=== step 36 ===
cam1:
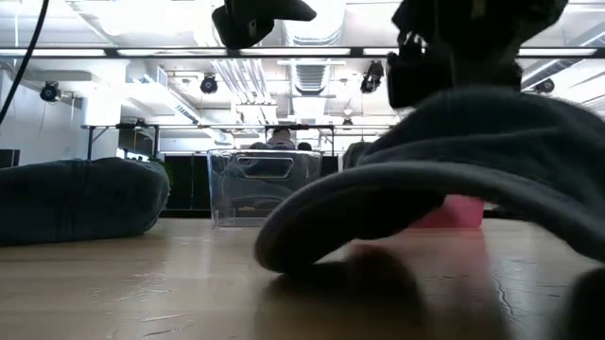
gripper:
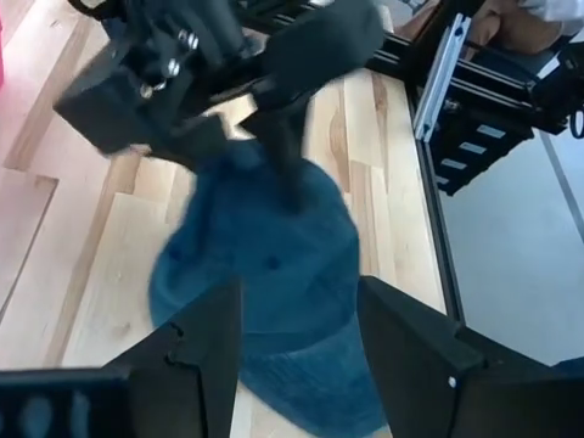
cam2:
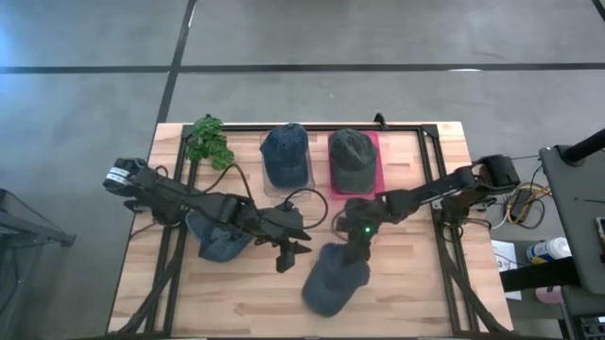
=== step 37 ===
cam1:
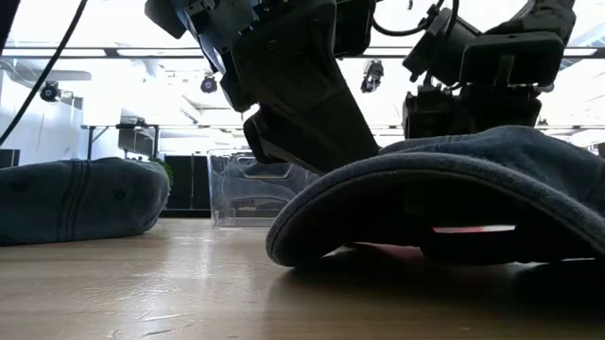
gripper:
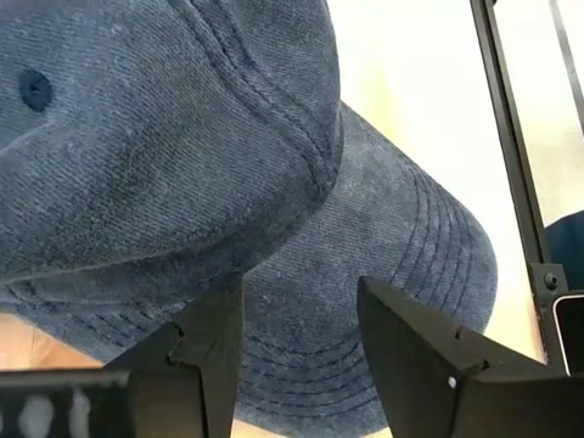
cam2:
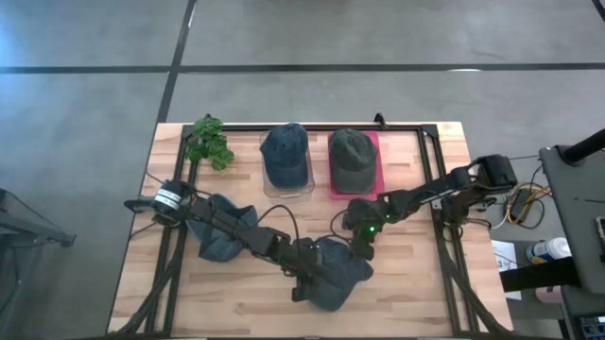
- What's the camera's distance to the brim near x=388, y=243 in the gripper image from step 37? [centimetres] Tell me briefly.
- The depth is 13.1 cm.
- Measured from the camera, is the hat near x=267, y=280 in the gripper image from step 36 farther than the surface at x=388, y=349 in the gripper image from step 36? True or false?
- true
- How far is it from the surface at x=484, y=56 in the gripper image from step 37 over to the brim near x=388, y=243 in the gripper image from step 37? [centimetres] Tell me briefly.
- Looks like 18.7 cm.
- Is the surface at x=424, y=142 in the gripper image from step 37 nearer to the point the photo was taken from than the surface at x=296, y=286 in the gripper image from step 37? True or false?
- false
